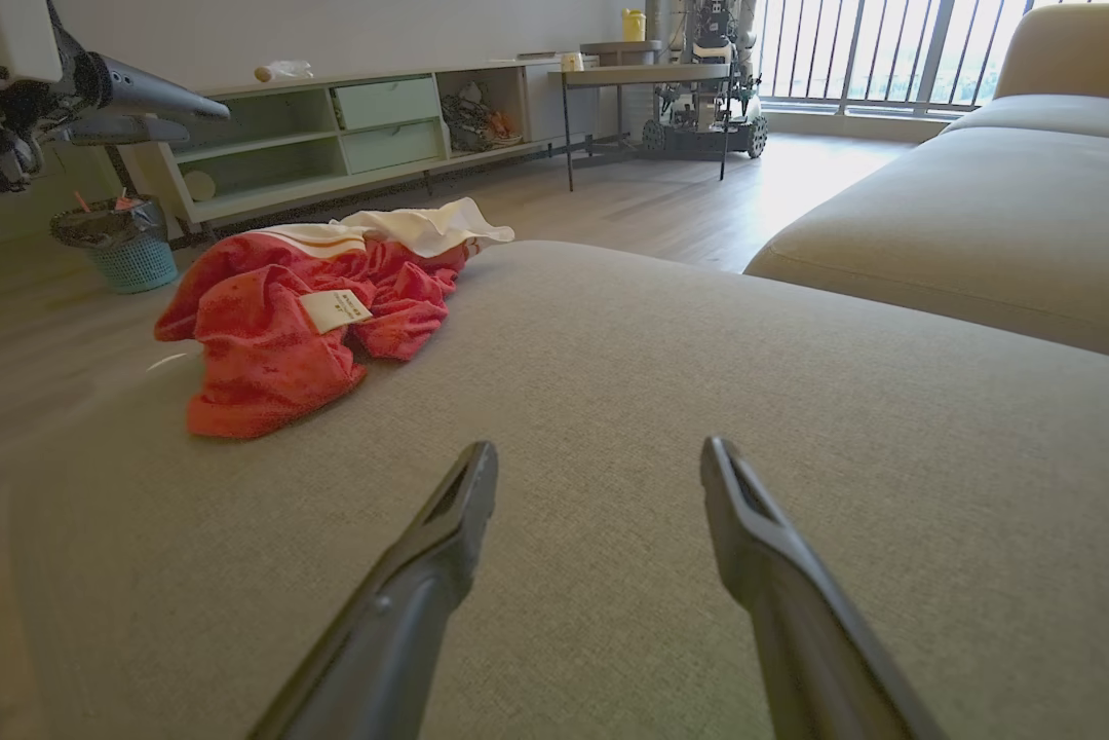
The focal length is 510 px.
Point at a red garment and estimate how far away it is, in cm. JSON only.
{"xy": [281, 368], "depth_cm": 26.2}
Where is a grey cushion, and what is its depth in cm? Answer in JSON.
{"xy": [1002, 471], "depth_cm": 20.0}
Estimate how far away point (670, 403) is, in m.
0.251
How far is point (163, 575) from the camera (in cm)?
20.2
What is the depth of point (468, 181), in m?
2.572
